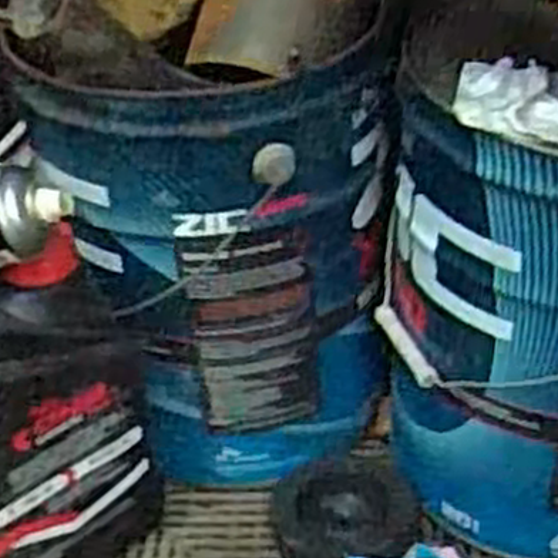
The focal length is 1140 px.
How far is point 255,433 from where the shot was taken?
3.097ft

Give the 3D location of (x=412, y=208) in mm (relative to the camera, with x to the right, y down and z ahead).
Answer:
(92, -49, 791)

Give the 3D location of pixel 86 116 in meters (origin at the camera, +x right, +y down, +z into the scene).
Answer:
(-0.133, -0.112, 0.808)

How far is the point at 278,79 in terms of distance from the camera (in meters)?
0.79

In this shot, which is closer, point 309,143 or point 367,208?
point 309,143

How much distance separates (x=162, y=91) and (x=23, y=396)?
0.23 metres

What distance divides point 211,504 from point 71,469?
163mm

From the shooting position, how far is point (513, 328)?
75.7cm

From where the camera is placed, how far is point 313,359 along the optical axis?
3.011 feet

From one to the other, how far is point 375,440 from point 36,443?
323 mm

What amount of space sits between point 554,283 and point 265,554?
1.156ft

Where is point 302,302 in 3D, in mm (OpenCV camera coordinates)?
(18, 18, 885)

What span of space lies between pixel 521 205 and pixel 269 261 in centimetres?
22.1

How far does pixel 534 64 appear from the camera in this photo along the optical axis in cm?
73.4

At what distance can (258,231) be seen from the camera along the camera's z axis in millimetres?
825

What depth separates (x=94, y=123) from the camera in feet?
2.65

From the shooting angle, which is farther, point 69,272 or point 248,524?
point 248,524

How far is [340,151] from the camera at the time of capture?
834mm

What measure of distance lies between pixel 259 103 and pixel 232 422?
0.28 meters

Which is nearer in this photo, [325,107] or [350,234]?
[325,107]

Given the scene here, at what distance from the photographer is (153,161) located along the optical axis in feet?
2.65
